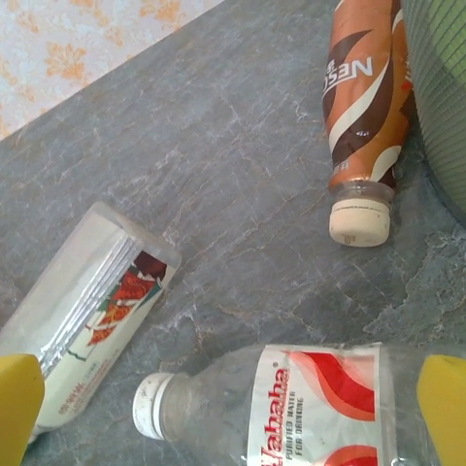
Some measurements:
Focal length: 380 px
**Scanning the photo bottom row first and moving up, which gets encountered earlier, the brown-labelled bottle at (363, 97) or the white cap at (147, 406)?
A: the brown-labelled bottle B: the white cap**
B

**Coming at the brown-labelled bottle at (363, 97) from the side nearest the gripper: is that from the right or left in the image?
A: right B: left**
B

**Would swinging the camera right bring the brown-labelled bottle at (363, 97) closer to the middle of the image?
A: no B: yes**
B

